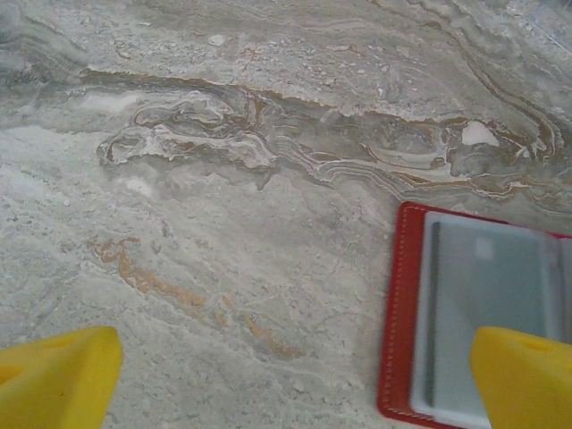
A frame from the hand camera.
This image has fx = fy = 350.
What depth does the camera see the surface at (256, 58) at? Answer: 23 centimetres
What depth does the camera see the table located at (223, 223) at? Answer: 19 centimetres
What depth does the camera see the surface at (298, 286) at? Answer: 18 centimetres
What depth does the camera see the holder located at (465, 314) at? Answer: 17 centimetres
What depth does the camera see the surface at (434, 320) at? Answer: 17 centimetres
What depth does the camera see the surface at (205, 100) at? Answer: 22 centimetres
